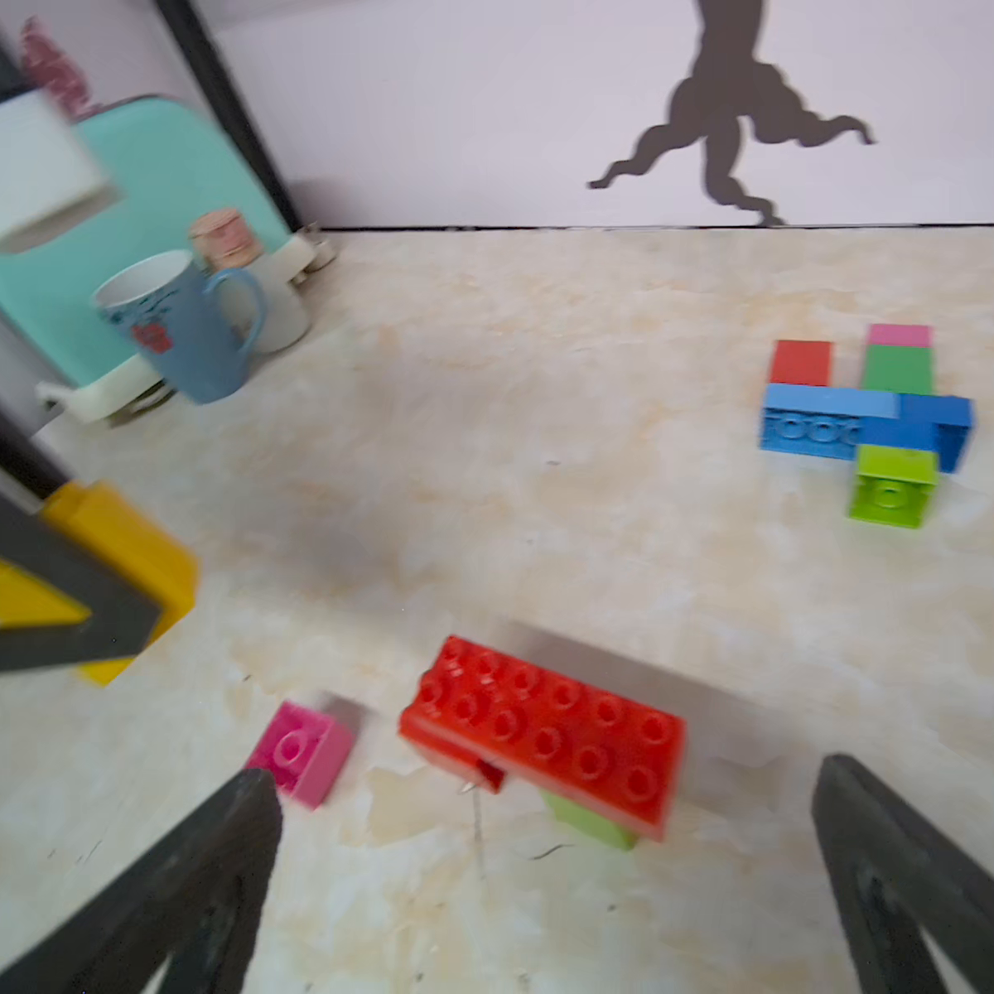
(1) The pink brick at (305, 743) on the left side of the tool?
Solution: Yes
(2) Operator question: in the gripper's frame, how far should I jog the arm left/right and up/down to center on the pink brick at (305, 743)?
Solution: The alignment correction needed for the pink brick at (305, 743) in the gripper frame is 10.9 cm to the left and 12.2 cm down.
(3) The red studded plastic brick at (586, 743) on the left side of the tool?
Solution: No
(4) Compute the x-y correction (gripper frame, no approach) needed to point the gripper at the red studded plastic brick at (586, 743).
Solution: Shift 1.2 cm to the right and 6.9 cm down.
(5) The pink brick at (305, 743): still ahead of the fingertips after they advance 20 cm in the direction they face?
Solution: No
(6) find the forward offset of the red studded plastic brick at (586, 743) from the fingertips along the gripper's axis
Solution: Roughly 6.7 cm ahead of the tips.
